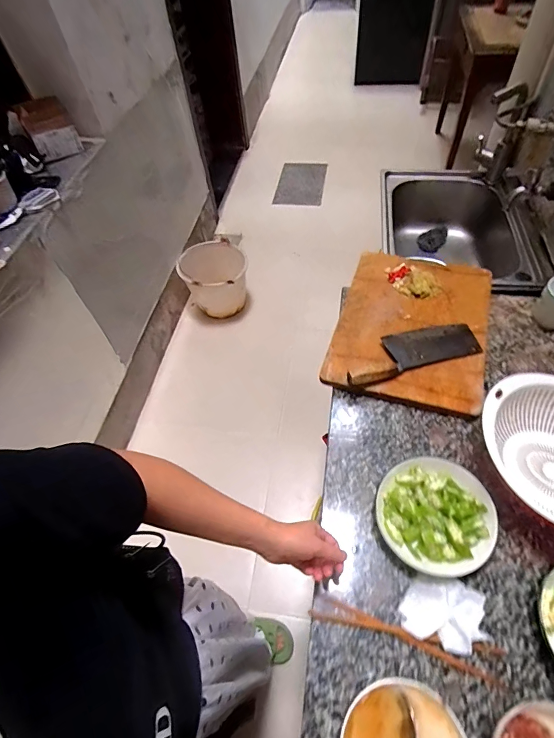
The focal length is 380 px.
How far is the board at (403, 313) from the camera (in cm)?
80.6
